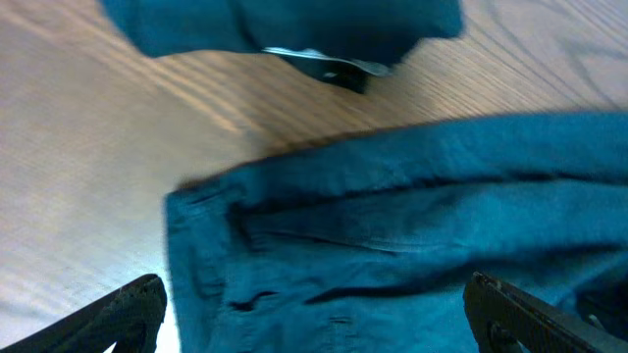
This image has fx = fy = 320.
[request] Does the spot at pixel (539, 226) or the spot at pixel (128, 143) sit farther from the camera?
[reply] The spot at pixel (539, 226).
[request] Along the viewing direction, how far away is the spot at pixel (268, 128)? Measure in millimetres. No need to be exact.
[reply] 275 mm.
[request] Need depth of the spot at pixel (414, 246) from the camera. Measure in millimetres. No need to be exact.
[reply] 277 mm.
